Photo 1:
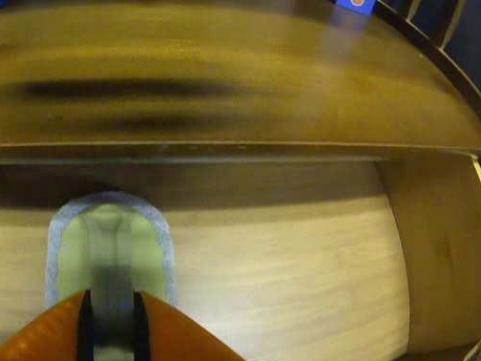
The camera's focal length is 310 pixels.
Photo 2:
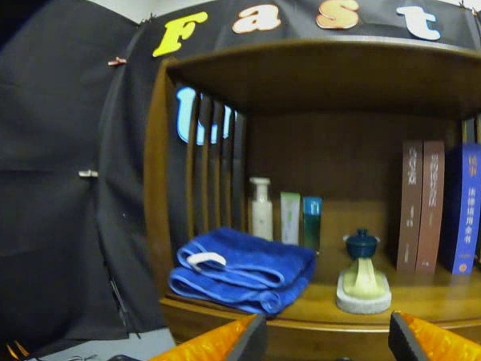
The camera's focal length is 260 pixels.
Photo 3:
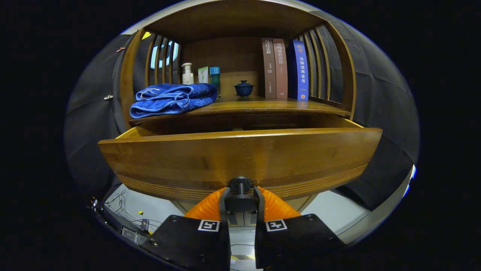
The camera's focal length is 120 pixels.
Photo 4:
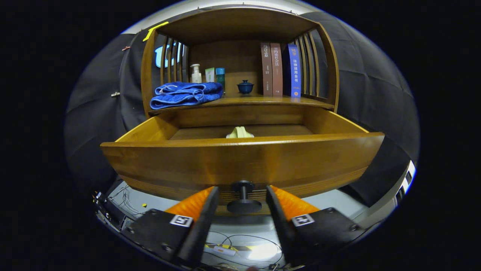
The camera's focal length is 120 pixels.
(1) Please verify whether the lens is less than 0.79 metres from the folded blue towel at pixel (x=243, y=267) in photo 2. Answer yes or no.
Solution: Yes
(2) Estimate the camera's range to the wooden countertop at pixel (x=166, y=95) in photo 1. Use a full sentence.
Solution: The range from the camera to the wooden countertop at pixel (x=166, y=95) in photo 1 is 0.104 metres.
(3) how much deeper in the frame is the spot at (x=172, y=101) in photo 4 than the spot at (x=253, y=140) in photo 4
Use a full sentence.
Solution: From the viewpoint, the spot at (x=172, y=101) in photo 4 is farther than the spot at (x=253, y=140) in photo 4 by approximately 0.144 metres.
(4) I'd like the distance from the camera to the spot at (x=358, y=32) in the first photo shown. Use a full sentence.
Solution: The spot at (x=358, y=32) in the first photo shown lies at roughly 0.202 metres from the camera.
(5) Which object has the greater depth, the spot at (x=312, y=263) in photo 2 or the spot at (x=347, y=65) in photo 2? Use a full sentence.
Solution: Measured from the camera, the farther of the spot at (x=312, y=263) in photo 2 and the spot at (x=347, y=65) in photo 2 is the spot at (x=312, y=263) in photo 2.
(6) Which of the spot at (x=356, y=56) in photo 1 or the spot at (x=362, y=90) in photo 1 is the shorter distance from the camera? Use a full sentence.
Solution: Measured from the camera, the closer of the spot at (x=356, y=56) in photo 1 and the spot at (x=362, y=90) in photo 1 is the spot at (x=362, y=90) in photo 1.
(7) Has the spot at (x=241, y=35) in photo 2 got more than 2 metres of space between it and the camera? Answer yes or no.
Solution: No
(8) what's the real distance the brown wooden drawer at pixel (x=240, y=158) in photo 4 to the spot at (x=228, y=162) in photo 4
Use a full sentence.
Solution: The vector from the brown wooden drawer at pixel (x=240, y=158) in photo 4 to the spot at (x=228, y=162) in photo 4 has a length of 0.013 metres.
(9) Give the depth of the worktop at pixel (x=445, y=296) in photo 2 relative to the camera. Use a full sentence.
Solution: The camera is separated from the worktop at pixel (x=445, y=296) in photo 2 by 0.247 metres.
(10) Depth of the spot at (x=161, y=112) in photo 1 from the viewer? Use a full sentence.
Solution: From the lens, the spot at (x=161, y=112) in photo 1 is about 0.099 metres away.
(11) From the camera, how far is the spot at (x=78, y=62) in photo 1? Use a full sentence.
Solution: The distance from the camera to the spot at (x=78, y=62) in photo 1 is 0.102 metres.
